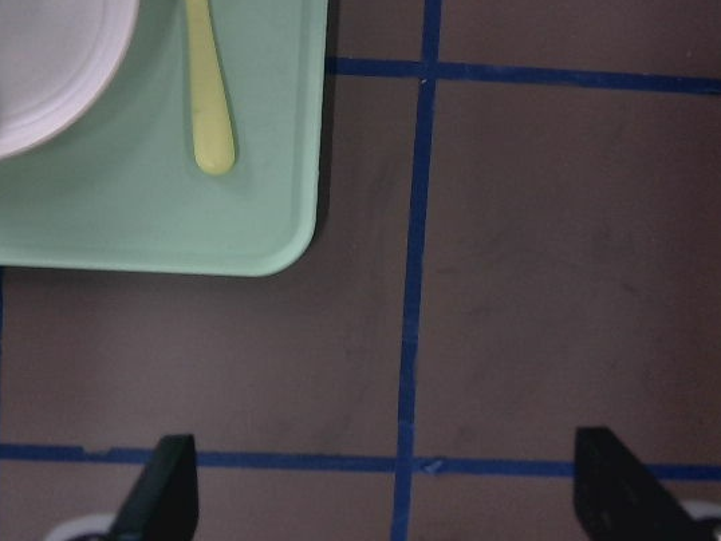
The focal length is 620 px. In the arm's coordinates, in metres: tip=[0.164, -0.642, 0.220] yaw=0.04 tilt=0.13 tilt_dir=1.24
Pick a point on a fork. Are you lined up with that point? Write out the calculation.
Fork: pixel (200, 46)
Spot straight below the gripper: (343, 323)
Offset right in the picture ~ -0.078 m
Offset up in the picture ~ 0.162 m
Picture right, in the arm's axes = (cos(yaw), sin(yaw)) = (cos(0.04), sin(0.04)) = (0.999, 0.040)
Picture up, in the arm's axes = (-sin(yaw), cos(yaw)) = (-0.040, 0.999)
Move = offset right * picture right + offset up * picture up = -0.078 * (0.999, 0.040) + 0.162 * (-0.040, 0.999) = (-0.084, 0.159) m
Goal = tip + move = (0.164, -0.642) + (-0.084, 0.159) = (0.080, -0.483) m
Length of the move = sqrt((-0.084)**2 + 0.159**2) = 0.180 m
Lined up (within 0.02 m)? 0.180 >= 0.02, so no
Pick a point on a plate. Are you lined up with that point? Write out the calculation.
Plate: pixel (51, 32)
Spot straight below the gripper: (343, 323)
Offset right in the picture ~ -0.160 m
Offset up in the picture ~ 0.171 m
Picture right, in the arm's axes = (cos(yaw), sin(yaw)) = (cos(0.04), sin(0.04)) = (0.999, 0.040)
Picture up, in the arm's axes = (-sin(yaw), cos(yaw)) = (-0.040, 0.999)
Move = offset right * picture right + offset up * picture up = -0.160 * (0.999, 0.040) + 0.171 * (-0.040, 0.999) = (-0.167, 0.164) m
Goal = tip + move = (0.164, -0.642) + (-0.167, 0.164) = (-0.003, -0.478) m
Length of the move = sqrt((-0.167)**2 + 0.164**2) = 0.234 m
Lined up (within 0.02 m)? 0.234 >= 0.02, so no
